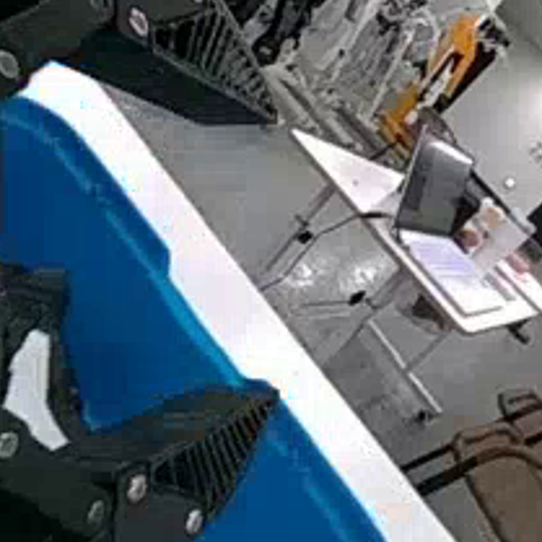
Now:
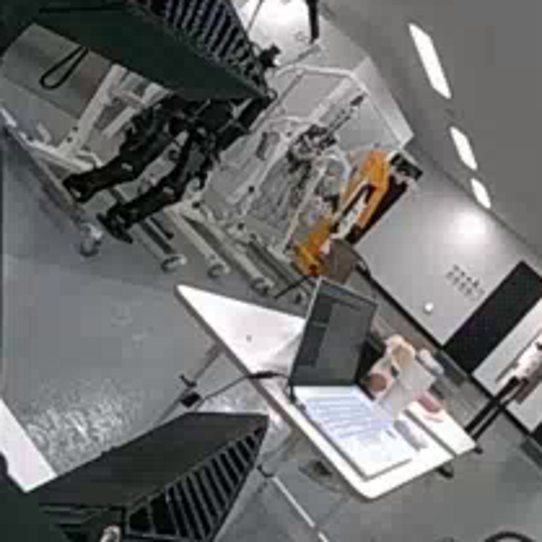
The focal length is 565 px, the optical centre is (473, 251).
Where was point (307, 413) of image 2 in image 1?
[411, 253]
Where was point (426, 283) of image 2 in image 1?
[509, 159]
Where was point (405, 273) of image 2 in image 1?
[489, 147]
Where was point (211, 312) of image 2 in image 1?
[322, 156]
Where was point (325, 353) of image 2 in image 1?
[426, 202]
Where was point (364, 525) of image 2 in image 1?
[447, 375]
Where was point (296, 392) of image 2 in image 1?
[401, 234]
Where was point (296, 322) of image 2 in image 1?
[395, 177]
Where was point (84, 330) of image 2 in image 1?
[200, 180]
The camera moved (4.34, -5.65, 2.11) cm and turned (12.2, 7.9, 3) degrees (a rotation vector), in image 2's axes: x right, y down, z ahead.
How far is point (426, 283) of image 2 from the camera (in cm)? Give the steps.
Same point in image 1: (509, 159)
Lens distortion: small
Corrected for the turn = (509, 159) rotated by (-12.2, -7.9, -3) degrees = (429, 281)
Shift in x = 429 - 426 = 3 px, too small to triangulate
Estimated depth ≈ 862.6 cm
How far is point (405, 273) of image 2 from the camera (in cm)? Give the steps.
Same point in image 1: (489, 147)
Lens distortion: small
Corrected for the turn = (489, 147) rotated by (-12.2, -7.9, -3) degrees = (409, 270)
Shift in x = 409 - 405 = 4 px, too small to triangulate
Estimated depth ≈ 857.7 cm
